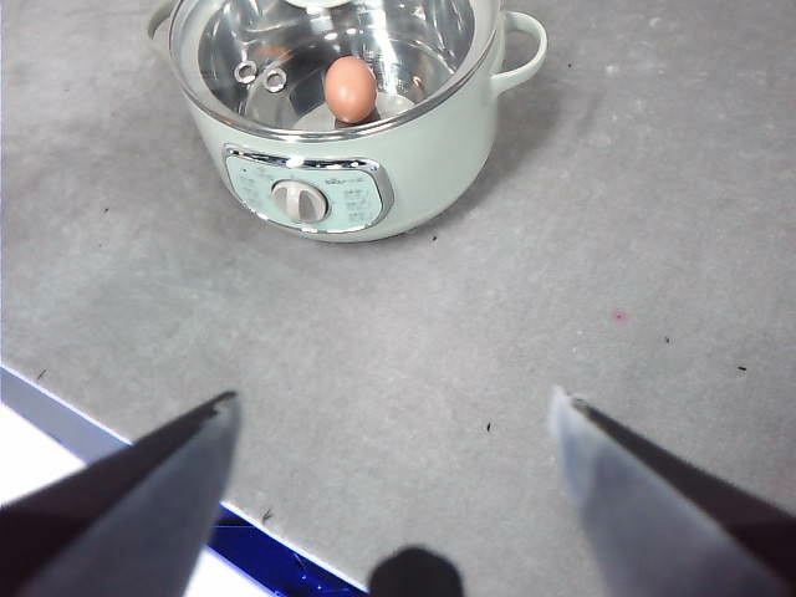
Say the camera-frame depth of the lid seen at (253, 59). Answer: 46.1 centimetres
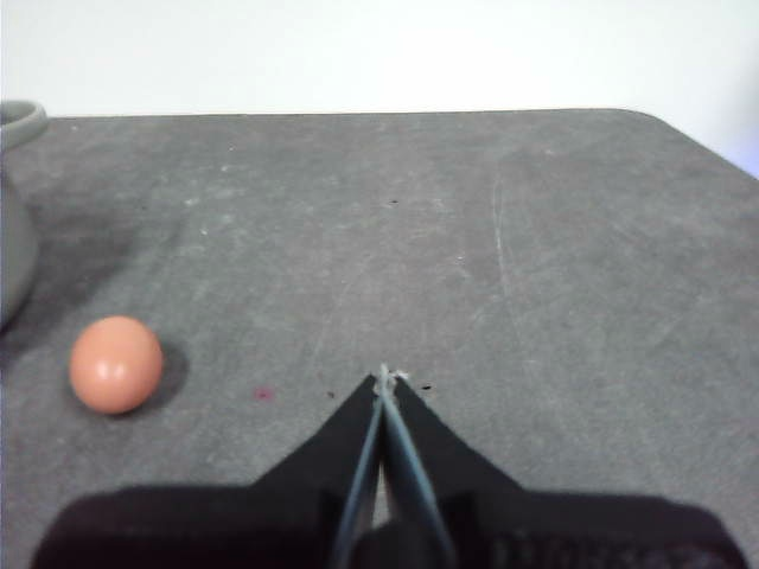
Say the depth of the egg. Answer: 26.5 centimetres
